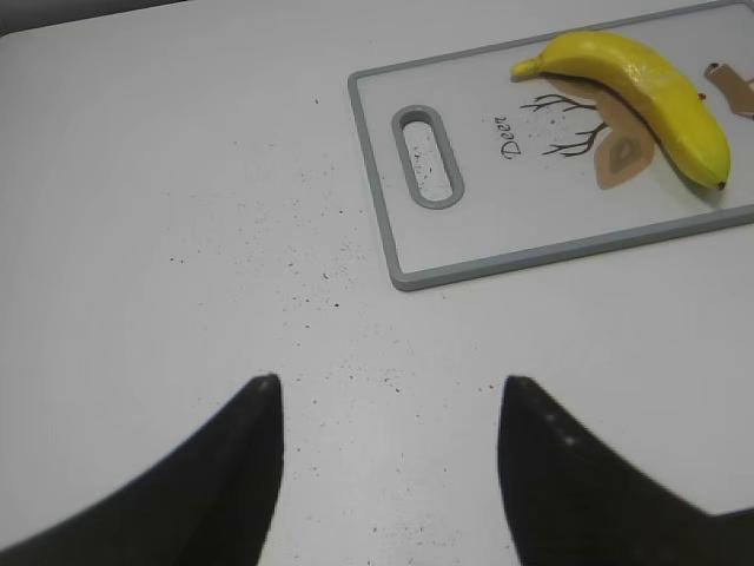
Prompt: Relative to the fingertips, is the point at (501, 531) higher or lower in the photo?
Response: Lower.

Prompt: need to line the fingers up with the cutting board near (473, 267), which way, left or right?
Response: right

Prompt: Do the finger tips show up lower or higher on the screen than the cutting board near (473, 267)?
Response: Lower.

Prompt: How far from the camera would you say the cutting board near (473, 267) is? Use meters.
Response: 0.383 m.

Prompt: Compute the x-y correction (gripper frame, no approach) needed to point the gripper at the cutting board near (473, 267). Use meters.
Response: Right by 0.057 m and down by 0.062 m.

